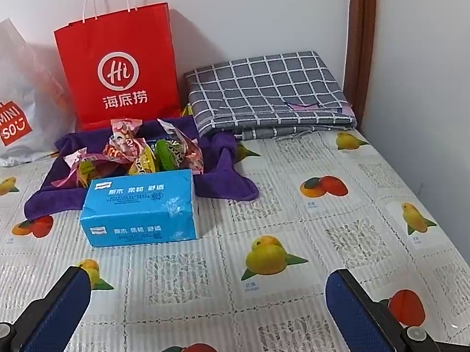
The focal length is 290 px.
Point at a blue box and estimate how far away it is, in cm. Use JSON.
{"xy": [146, 208], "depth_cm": 36.7}
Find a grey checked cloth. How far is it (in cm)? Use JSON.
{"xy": [259, 97], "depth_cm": 60.4}
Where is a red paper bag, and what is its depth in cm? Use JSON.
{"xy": [117, 59], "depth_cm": 52.0}
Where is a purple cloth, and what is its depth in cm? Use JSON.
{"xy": [220, 180], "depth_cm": 44.7}
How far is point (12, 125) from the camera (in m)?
0.54
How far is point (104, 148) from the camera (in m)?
0.60
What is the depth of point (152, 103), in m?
0.59
